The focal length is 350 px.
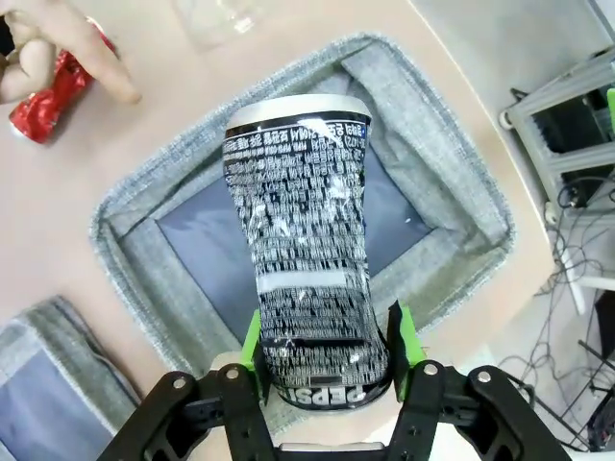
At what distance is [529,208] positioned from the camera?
1.218ft

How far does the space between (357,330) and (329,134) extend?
0.06 m

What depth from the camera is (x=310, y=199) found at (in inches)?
3.98

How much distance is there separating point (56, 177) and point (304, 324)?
0.31m

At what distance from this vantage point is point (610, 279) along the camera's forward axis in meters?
1.18

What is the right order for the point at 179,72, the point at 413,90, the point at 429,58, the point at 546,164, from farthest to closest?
the point at 546,164 > the point at 429,58 > the point at 179,72 > the point at 413,90

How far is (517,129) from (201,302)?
1.56 metres

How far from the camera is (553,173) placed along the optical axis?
1277 millimetres

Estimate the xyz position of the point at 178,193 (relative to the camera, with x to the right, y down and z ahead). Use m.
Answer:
(-0.117, -0.037, 0.289)

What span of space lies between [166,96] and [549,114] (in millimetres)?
1470

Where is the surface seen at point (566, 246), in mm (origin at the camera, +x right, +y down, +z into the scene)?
(1254, 50, 1401)

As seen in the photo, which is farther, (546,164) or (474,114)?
(546,164)

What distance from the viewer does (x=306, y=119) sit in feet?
0.32

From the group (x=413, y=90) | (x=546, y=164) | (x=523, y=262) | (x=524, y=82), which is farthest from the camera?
(x=524, y=82)

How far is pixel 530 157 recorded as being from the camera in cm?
140.7

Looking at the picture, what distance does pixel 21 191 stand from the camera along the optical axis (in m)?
0.27

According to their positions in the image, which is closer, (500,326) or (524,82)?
(500,326)

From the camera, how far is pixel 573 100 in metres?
1.09

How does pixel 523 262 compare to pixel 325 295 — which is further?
pixel 523 262

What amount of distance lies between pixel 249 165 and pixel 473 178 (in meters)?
0.23

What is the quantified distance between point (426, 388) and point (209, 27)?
0.36 m

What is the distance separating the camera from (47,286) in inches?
10.81

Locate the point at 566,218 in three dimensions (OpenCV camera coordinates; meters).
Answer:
(1.185, -0.083, 1.322)
